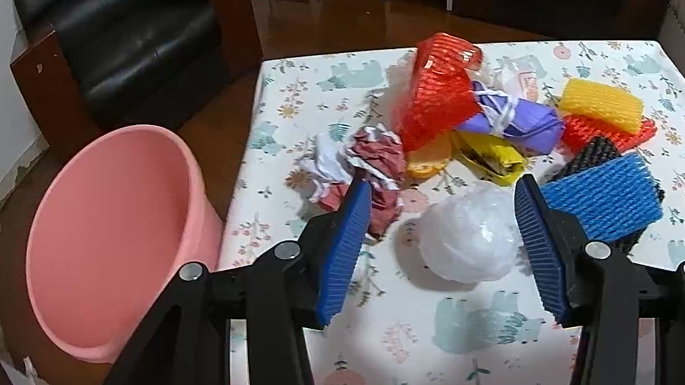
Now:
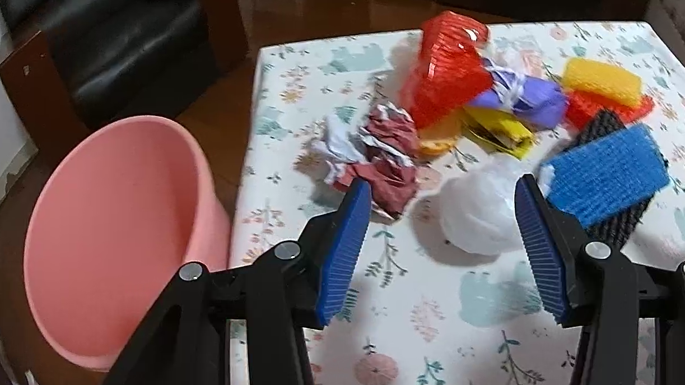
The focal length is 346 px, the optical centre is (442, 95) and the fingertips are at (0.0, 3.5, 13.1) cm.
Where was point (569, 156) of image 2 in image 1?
[557, 185]
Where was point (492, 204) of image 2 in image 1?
[466, 234]
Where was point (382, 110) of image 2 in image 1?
[370, 131]
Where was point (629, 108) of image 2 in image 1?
[628, 133]
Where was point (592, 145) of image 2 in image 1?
[582, 175]
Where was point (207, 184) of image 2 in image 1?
[199, 196]
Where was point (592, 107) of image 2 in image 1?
[588, 132]
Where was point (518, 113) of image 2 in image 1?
[509, 138]
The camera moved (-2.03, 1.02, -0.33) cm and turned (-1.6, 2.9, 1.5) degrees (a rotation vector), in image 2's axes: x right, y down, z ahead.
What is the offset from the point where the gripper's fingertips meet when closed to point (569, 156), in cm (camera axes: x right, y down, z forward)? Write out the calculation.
Match in image 1: (557, 185)
Lens distortion: small
Corrected for the turn = (557, 185) rotated by (1.6, -2.9, -1.5) degrees = (539, 171)
Parallax in x = 539 − 569 = -30 px
Pixels from centre = 539 − 442 = 97 px
Depth = (focal length × move right − pixels from centre × move ahead) / parallax = (346 × (-2.03) − 97 × (-0.33)) / (-30) = (-702.38 − (-32.01)) / (-30) = -670.37 / (-30) = 22.3 cm
Right of the camera ≈ 8.7 cm
Down from the camera ≈ 4.1 cm
Offset = (right, down, depth) − fingertips = (8.7, 4.1, 22.3) − (0.0, 3.5, 13.1) = (8.7, 0.6, 9.2) cm
Would closing now pinch that exact spot? no
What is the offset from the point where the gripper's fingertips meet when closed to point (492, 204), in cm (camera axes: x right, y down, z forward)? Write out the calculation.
Match in image 1: (466, 234)
Lens distortion: small
Corrected for the turn = (466, 234) rotated by (1.6, -2.9, -1.5) degrees = (452, 222)
Parallax in x = 452 − 492 = -40 px
Pixels from centre = 452 − 442 = 10 px
Depth = (focal length × move right − pixels from centre × move ahead) / parallax = (346 × (-2.03) − 10 × (-0.33)) / (-40) = (-702.38 − (-3.3)) / (-40) = -699.08 / (-40) = 17.5 cm
Right of the camera ≈ 2.6 cm
Down from the camera ≈ 5.7 cm
Offset = (right, down, depth) − fingertips = (2.6, 5.7, 17.5) − (0.0, 3.5, 13.1) = (2.6, 2.2, 4.4) cm
Would closing now pinch that exact spot? no
